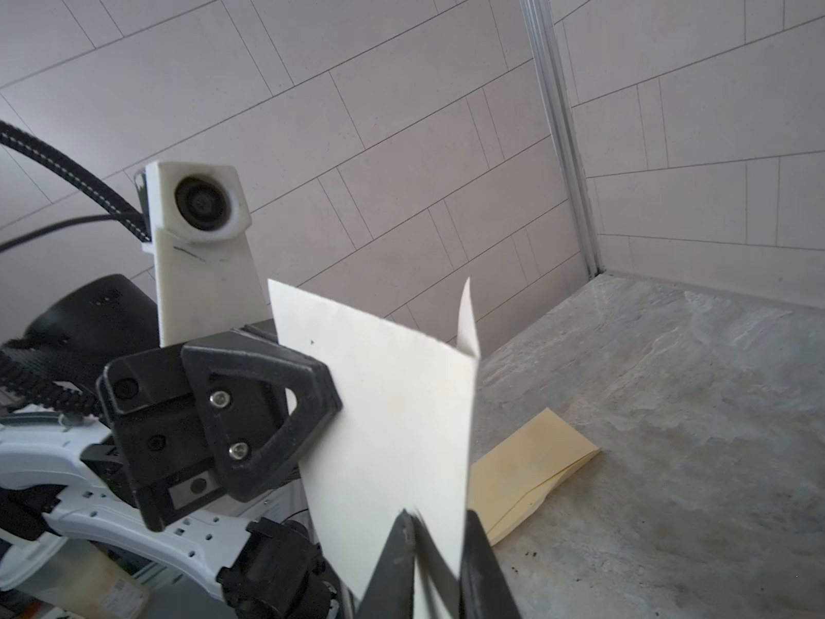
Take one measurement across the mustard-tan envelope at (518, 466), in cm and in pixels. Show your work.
Actual size ≈ 9.9 cm
Opposite edges: (499, 444), (545, 497)
Size in pixels = √((545 − 499)² + (497 − 444)²) = 70 px
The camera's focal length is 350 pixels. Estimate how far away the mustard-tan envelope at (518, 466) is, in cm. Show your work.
Depth = focal length × actual size / size in pixels = 350 × 9.9 / 70 = 49.5 cm
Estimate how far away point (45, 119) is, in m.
0.468
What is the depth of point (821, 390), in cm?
39.7
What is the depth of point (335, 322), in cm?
10.0
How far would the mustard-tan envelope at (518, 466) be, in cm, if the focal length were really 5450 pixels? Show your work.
Depth = focal length × actual size / size in pixels = 5450 × 9.9 / 70 = 770.8 cm
